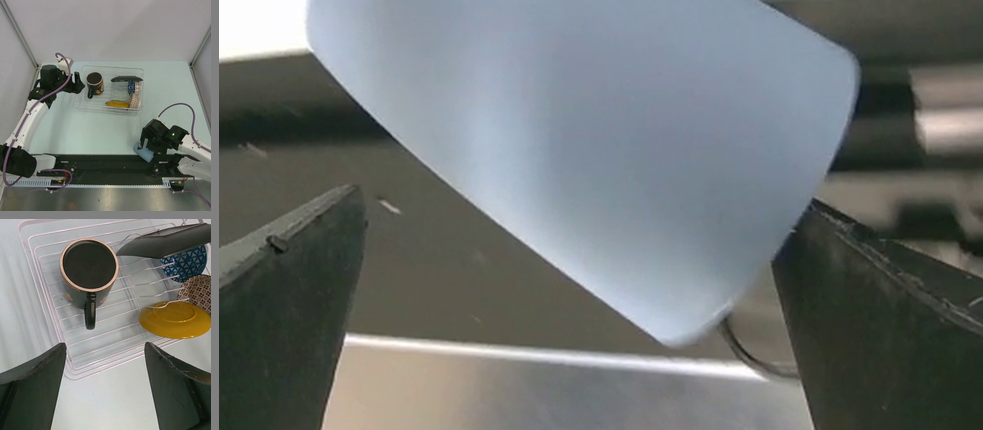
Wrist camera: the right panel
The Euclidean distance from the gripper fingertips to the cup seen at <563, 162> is 2 centimetres.
